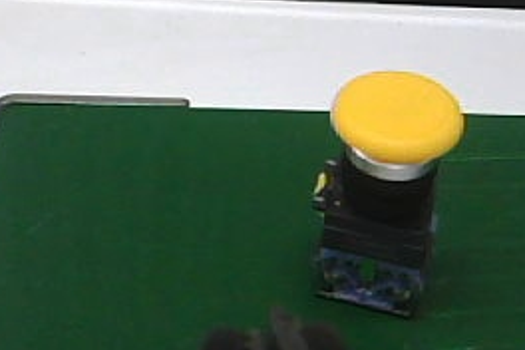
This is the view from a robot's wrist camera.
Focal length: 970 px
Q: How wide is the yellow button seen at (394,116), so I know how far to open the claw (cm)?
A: 3.7 cm
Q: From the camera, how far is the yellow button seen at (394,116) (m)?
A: 0.281 m
